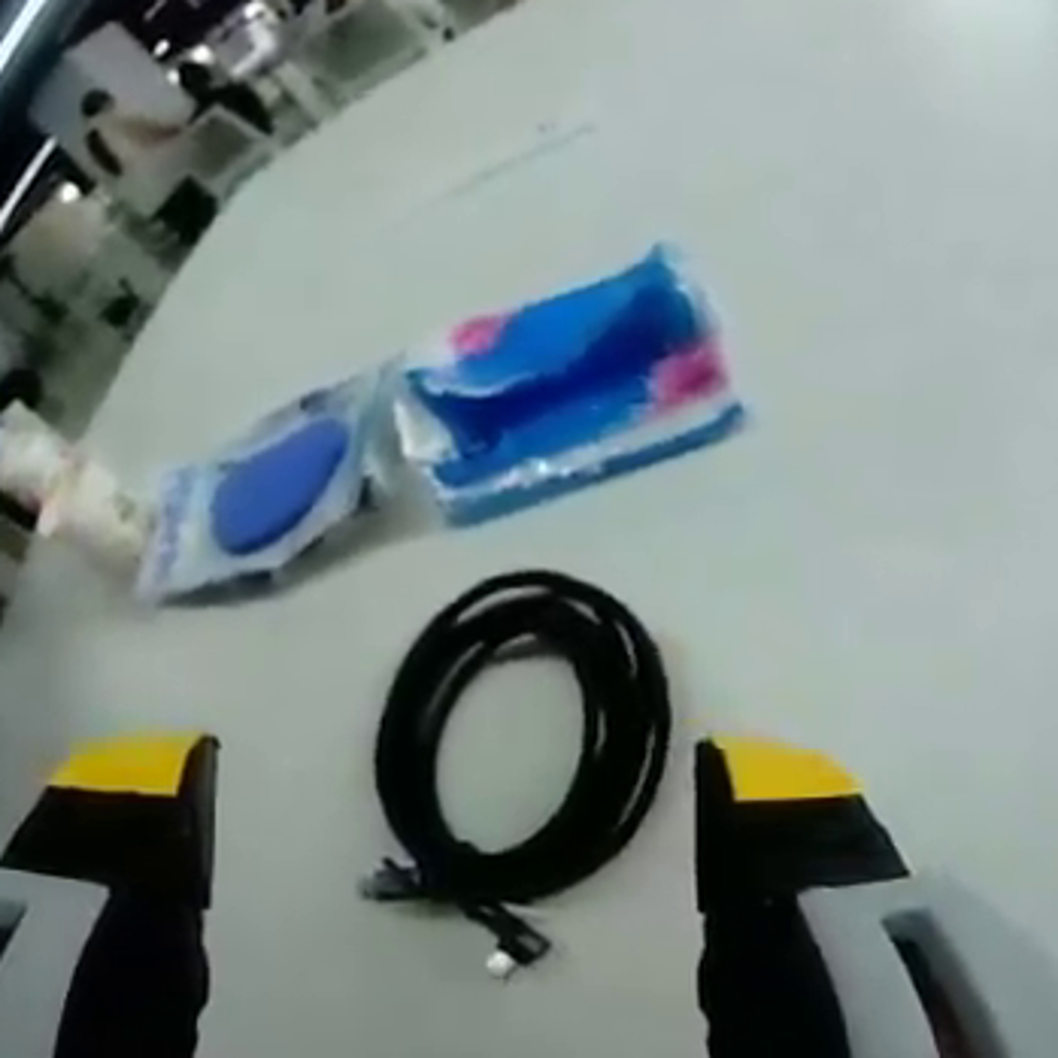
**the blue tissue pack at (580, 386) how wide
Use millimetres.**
138

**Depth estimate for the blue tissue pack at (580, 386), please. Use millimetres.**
250

